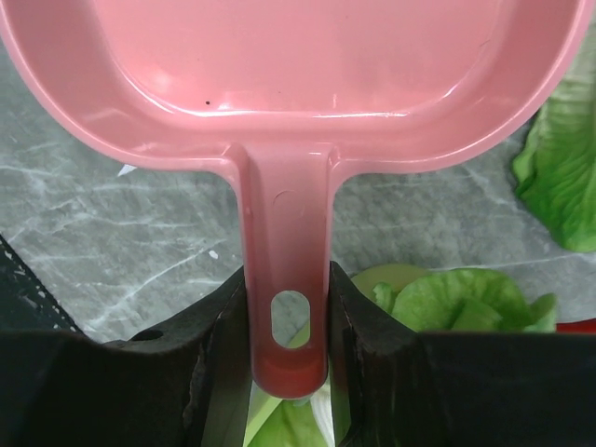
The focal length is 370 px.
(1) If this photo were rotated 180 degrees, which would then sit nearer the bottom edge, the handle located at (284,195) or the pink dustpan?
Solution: The pink dustpan
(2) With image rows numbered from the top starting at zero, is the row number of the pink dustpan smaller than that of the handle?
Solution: Yes
